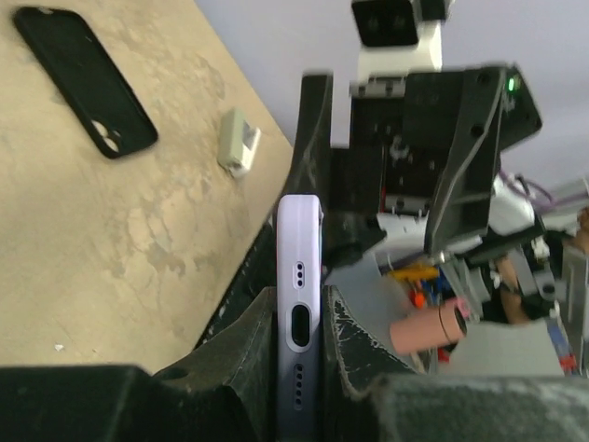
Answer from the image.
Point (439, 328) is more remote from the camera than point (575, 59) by 13.7 centimetres.
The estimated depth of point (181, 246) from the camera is 42.9 centimetres.
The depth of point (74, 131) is 37.6 centimetres.
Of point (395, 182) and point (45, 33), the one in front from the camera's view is point (395, 182).
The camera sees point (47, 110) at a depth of 36.3 centimetres.
